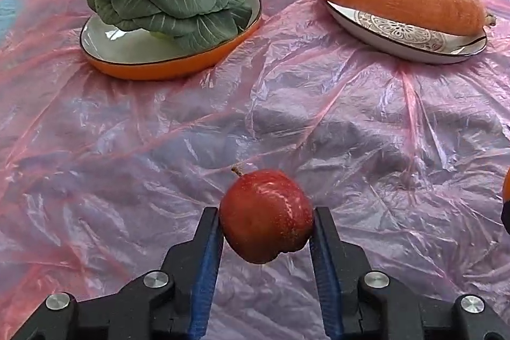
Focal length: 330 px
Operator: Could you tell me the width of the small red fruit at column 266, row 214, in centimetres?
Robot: 3.1 centimetres wide.
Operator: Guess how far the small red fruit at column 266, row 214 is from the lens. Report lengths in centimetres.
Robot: About 10.2 centimetres.
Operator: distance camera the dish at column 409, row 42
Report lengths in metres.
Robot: It's about 0.270 metres away.
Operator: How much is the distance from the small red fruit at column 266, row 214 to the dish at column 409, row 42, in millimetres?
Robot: Just about 239 millimetres.
